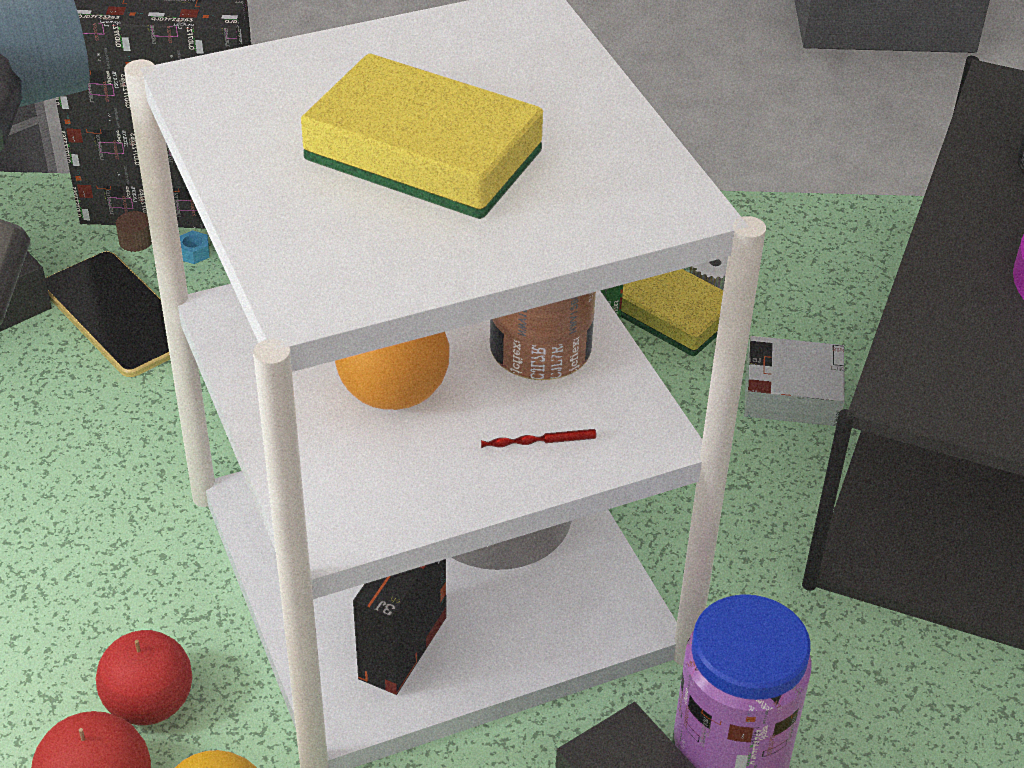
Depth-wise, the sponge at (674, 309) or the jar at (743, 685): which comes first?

the jar

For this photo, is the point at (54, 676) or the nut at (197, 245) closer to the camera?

the point at (54, 676)

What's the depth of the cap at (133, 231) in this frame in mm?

1480 millimeters

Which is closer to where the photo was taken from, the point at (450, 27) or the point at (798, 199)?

the point at (450, 27)

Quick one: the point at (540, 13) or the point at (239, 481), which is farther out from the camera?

the point at (239, 481)

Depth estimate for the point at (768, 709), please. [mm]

1009 millimeters

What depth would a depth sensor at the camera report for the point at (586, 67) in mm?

1039 millimeters

